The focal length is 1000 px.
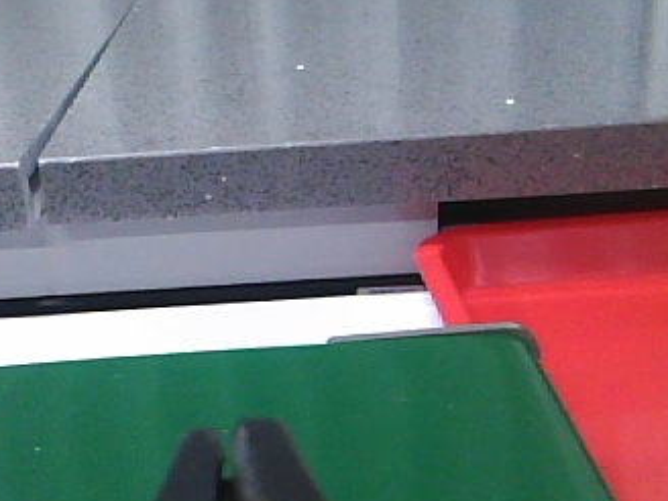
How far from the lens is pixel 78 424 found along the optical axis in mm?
344

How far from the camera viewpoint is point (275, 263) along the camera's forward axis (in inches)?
22.37

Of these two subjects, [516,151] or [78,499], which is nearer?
[78,499]

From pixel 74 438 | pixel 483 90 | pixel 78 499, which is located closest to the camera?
pixel 78 499

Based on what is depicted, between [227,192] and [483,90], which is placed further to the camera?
[483,90]

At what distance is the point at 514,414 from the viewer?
34.7 centimetres

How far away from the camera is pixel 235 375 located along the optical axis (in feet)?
1.21

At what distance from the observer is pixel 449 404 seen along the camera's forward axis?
0.35 m

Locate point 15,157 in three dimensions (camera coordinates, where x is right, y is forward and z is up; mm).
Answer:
(-170, 522, 50)

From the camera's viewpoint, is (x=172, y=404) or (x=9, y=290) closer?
(x=172, y=404)

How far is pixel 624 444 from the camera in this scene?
44.4 cm

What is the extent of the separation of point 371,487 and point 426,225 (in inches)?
10.67

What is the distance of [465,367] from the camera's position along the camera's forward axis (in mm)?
373

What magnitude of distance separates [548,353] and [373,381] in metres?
0.17

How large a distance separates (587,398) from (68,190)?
0.28 metres

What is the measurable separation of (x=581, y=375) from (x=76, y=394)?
0.25 m

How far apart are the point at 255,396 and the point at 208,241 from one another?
210 mm

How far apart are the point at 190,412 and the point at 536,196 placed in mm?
285

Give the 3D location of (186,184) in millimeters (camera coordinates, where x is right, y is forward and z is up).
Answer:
(-78, 529, 35)

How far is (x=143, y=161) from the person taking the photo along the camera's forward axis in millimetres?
522

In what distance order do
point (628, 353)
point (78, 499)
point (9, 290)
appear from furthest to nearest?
1. point (9, 290)
2. point (628, 353)
3. point (78, 499)

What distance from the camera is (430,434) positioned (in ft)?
1.10

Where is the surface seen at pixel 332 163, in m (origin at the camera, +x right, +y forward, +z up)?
(-0.001, 0.532, 0.046)
